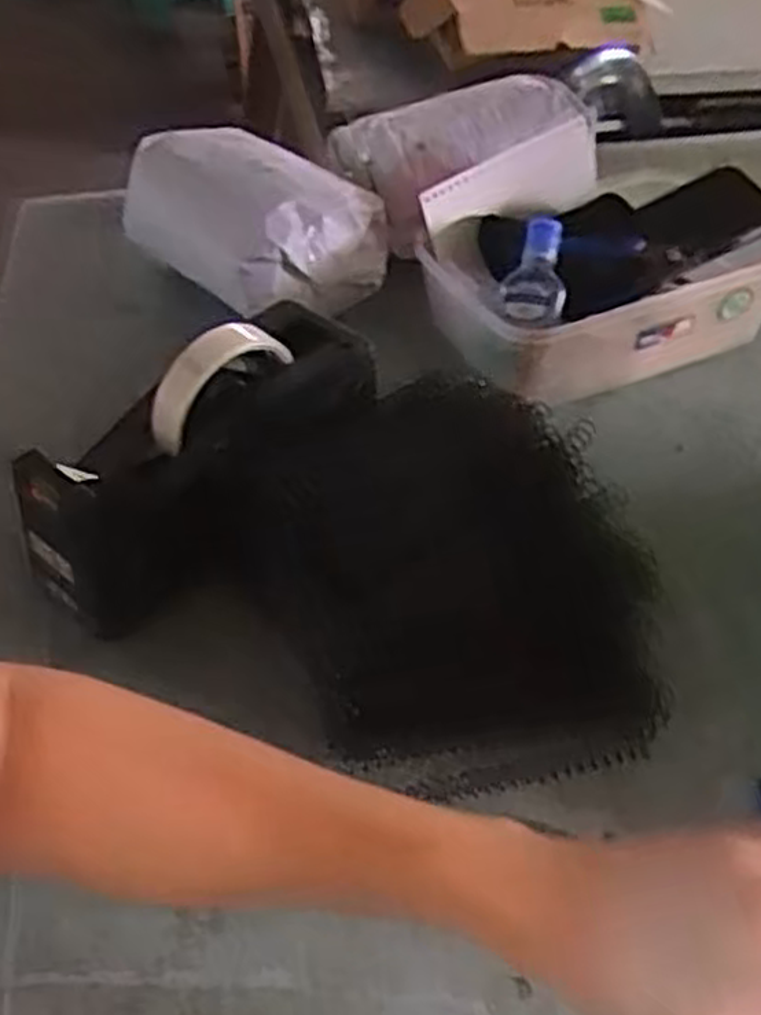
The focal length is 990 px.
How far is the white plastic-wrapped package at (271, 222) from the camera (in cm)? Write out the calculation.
Edge pixels: (130, 161), (383, 284)
True size ≈ 20.7 cm
Size in pixels = √((383 - 130)² + (284 - 161)²) = 281 px
Distance from the camera = focal length × true size / size in pixels = 990 × 20.7 / 281 = 72.9 cm
